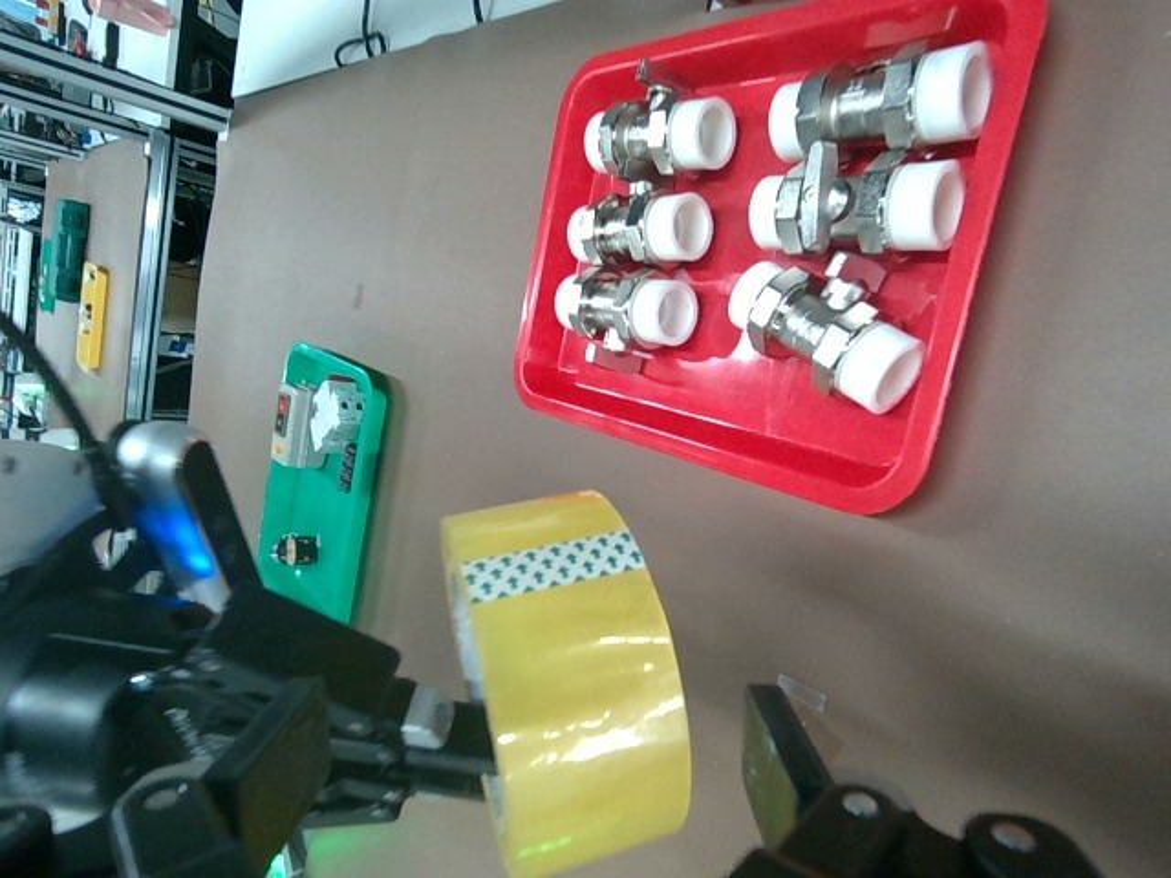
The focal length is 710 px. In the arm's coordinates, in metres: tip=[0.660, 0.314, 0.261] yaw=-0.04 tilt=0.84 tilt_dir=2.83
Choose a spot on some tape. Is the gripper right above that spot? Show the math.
Tape: pixel (568, 653)
Where the gripper would land: (961, 590)
Offset right in the image ≈ -0.029 m
Offset up in the image ≈ 0.002 m
Image right, in the arm's axes = (cos(yaw), sin(yaw)) = (cos(-0.04), sin(-0.04)) = (0.999, -0.040)
Image up, in the arm's axes = (-sin(yaw), cos(yaw)) = (0.040, 0.999)
Move = offset right × image right + offset up × image up = -0.029 × (0.999, -0.040) + 0.002 × (0.040, 0.999) = (-0.029, 0.003) m
Goal = tip + move = (0.660, 0.314) + (-0.029, 0.003) = (0.631, 0.317) m
Distance to move = √((-0.029)² + 0.003²) = 0.029 m
Lined up (within 0.02 m)? 0.029 ≥ 0.02, so no
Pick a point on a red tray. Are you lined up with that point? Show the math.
Red tray: pixel (721, 406)
Where the gripper would land: (961, 590)
Offset right in the image ≈ -0.137 m
Offset up in the image ≈ 0.106 m
Image right, in the arm's axes = (cos(yaw), sin(yaw)) = (cos(-0.04), sin(-0.04)) = (0.999, -0.040)
Image up, in the arm's axes = (-sin(yaw), cos(yaw)) = (0.040, 0.999)
Move = offset right × image right + offset up × image up = -0.137 × (0.999, -0.040) + 0.106 × (0.040, 0.999) = (-0.133, 0.111) m
Goal = tip + move = (0.660, 0.314) + (-0.133, 0.111) = (0.527, 0.425) m
Distance to move = √((-0.133)² + 0.111²) = 0.173 m
Lined up (within 0.02 m)? 0.173 ≥ 0.02, so no
